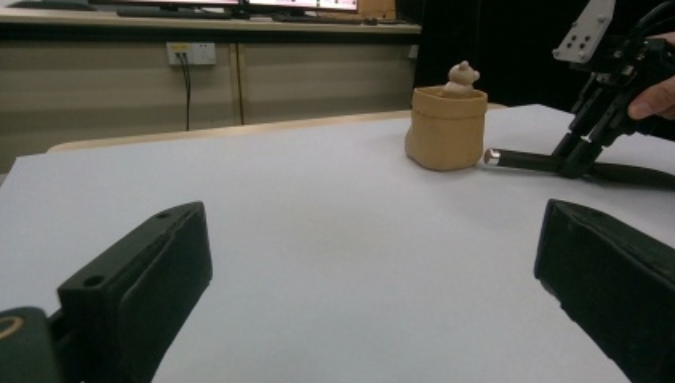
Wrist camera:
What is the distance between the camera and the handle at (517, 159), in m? 0.366
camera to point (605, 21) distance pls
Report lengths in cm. 30.0
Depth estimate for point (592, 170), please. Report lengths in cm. 37.5
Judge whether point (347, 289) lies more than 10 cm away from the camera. yes
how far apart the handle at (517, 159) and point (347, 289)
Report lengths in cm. 25.8
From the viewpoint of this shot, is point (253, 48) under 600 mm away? no
